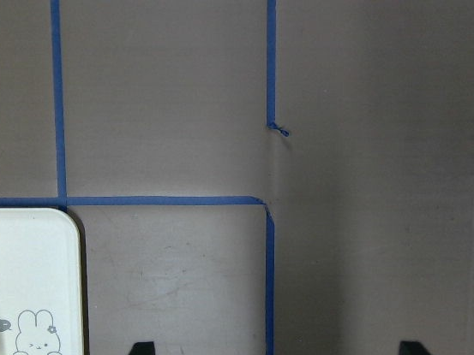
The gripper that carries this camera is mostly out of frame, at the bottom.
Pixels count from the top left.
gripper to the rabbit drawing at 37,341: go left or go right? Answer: Left.
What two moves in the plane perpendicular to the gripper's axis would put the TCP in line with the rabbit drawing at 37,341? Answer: 26.9 cm left, then 13.9 cm down.
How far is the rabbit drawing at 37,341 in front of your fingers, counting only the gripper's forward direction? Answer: Around 29.9 cm.
